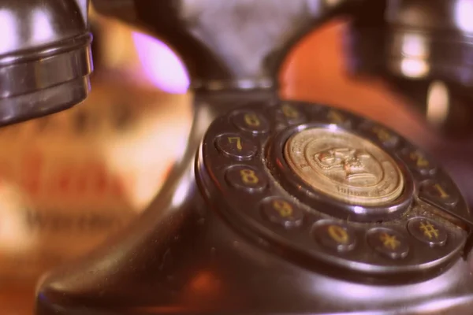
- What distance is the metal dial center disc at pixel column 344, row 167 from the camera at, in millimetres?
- 256 millimetres
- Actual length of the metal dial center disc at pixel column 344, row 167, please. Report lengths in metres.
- 0.039 metres
